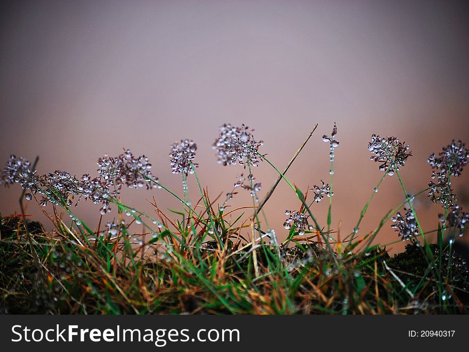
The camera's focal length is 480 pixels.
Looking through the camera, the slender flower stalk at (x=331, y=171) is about 22.7cm away.
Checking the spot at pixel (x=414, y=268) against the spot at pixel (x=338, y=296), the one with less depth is the spot at pixel (x=338, y=296).
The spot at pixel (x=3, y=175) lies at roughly 22.4cm from the camera.
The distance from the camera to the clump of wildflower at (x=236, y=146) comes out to 23.6cm.
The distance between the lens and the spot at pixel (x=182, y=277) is 20.4cm.
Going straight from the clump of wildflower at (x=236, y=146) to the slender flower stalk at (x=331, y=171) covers 4.7cm.
